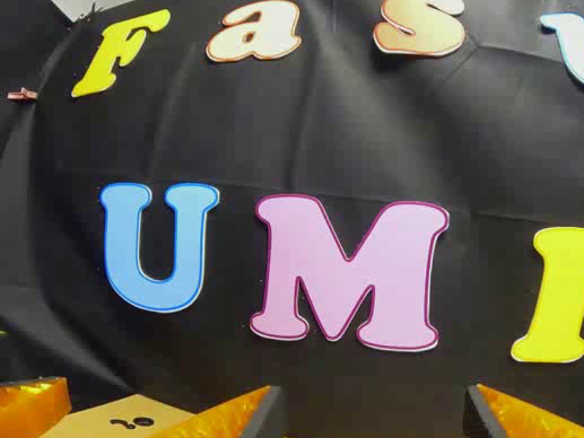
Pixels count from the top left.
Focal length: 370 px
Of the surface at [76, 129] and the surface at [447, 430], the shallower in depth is the surface at [447, 430].
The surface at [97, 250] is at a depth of 76 centimeters.
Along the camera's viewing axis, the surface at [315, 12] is 79 centimeters out.
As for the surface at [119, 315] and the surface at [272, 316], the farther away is the surface at [119, 315].
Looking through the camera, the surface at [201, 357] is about 71 centimeters away.
